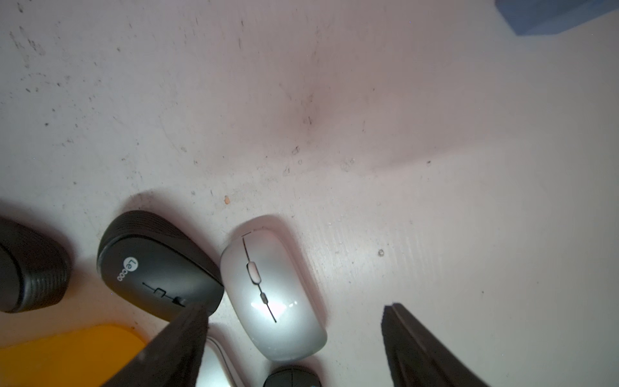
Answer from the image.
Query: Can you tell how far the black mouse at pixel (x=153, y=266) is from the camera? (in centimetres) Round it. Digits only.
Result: 15
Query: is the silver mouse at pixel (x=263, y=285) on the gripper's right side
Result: No
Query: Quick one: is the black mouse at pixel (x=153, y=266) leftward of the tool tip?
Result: Yes
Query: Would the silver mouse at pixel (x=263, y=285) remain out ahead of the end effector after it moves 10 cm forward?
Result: No
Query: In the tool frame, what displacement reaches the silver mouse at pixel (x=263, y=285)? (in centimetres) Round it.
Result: 3 to the left, 4 down and 5 forward
